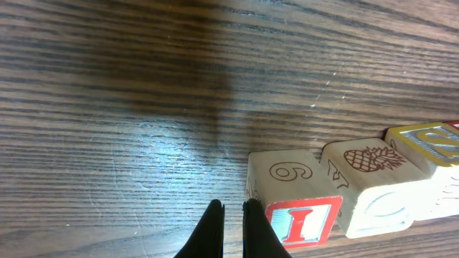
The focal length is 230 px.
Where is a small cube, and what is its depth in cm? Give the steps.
Position in the image: (297, 194)
Opposite edges: (261, 152), (327, 239)
Apparent span = √((327 - 261)² + (239 - 152)²) = 109 px
Actual span ≈ 4.5 cm
Distance from the camera = focal length × actual span / apparent span = 230 × 4.5 / 109 = 9.5 cm
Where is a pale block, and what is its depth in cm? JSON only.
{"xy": [424, 142], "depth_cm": 10.0}
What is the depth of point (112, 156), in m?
0.099
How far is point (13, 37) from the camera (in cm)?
7.2
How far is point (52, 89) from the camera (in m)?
0.082
